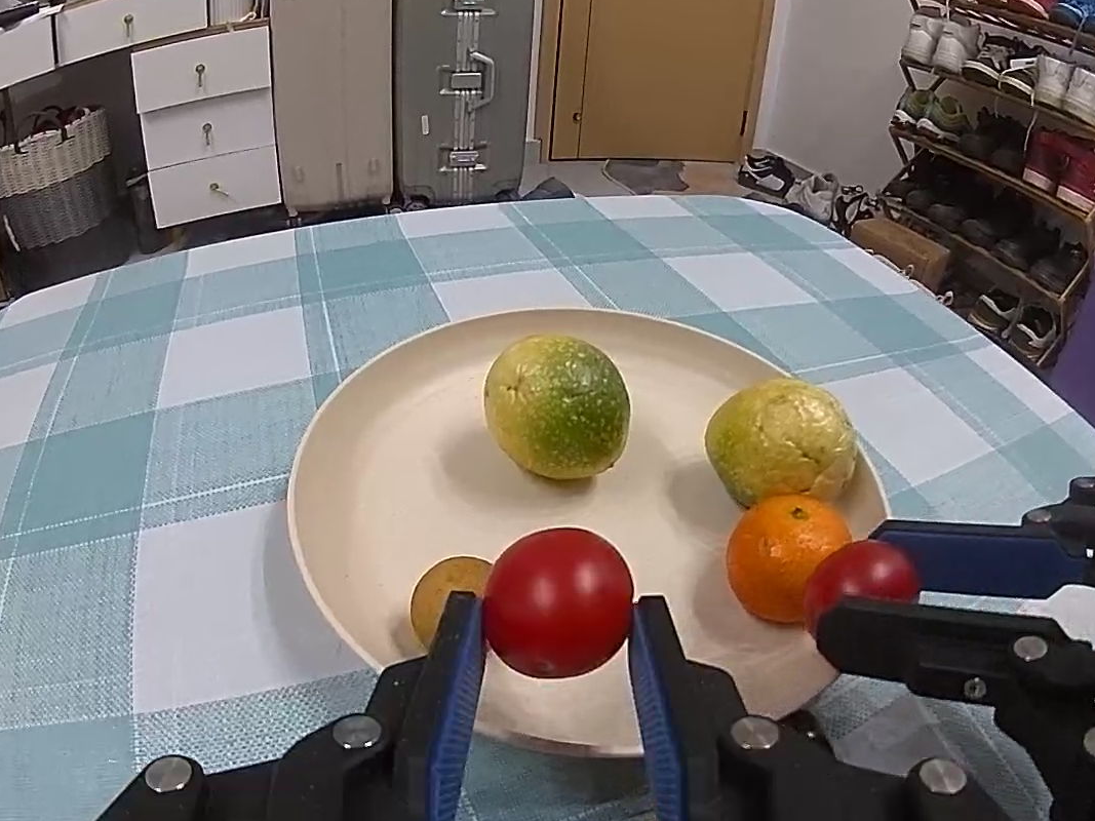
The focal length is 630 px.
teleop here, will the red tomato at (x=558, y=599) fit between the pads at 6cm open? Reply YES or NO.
YES.

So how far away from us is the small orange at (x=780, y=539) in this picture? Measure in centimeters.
16.9cm.

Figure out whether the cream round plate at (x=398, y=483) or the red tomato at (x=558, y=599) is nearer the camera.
The red tomato.

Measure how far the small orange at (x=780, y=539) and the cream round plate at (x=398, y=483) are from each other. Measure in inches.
5.0in.

